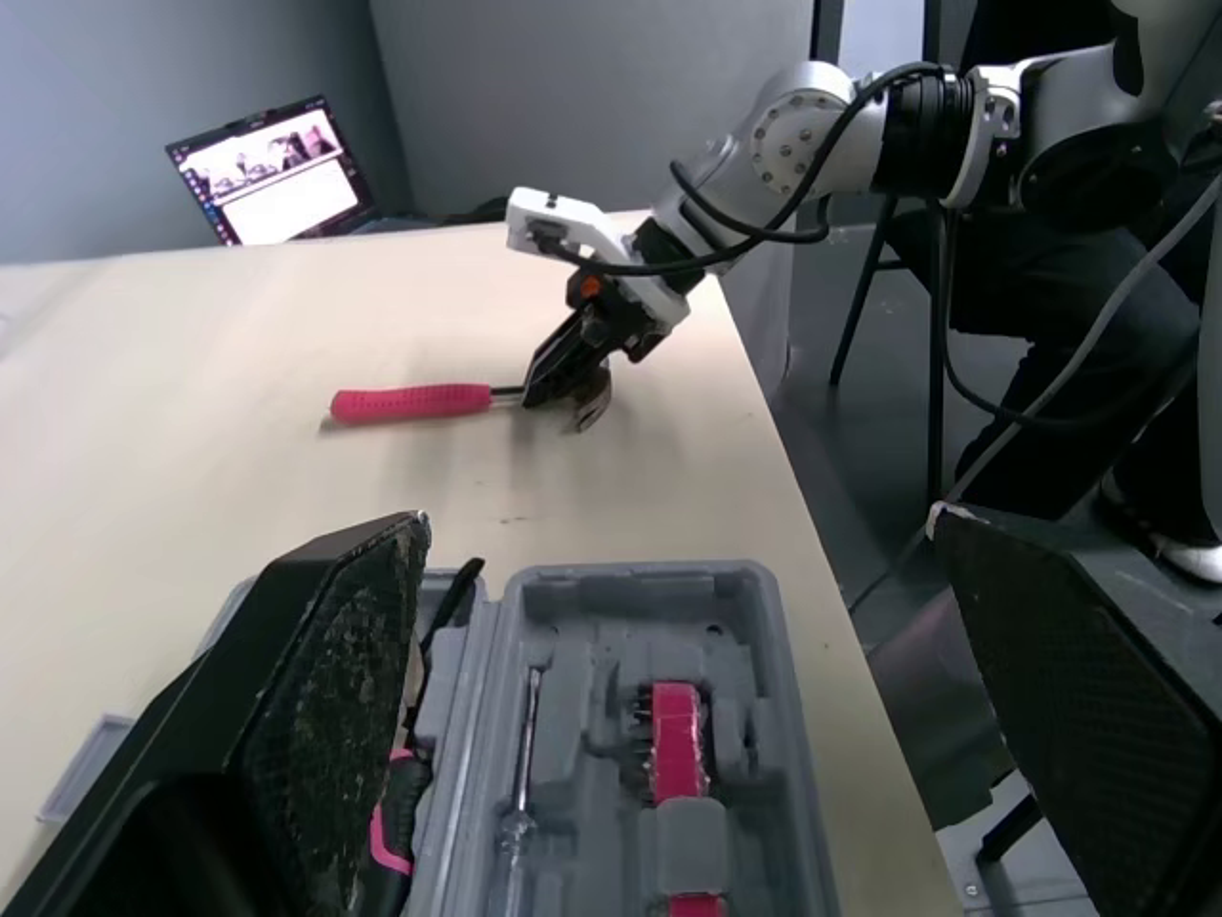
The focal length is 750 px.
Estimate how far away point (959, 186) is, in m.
0.355
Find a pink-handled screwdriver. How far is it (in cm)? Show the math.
Position in the image: (455, 400)
Edge pixels: (330, 408), (496, 398)
Size in the image = sqrt((496 - 330)^2 + (408 - 398)^2) = 166 px
Real size ≈ 10.3 cm
Depth = focal length * real size / size in the image = 750 * 10.3 / 166 = 46.5 cm
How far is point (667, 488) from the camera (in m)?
0.390
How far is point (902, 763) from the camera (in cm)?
26.1
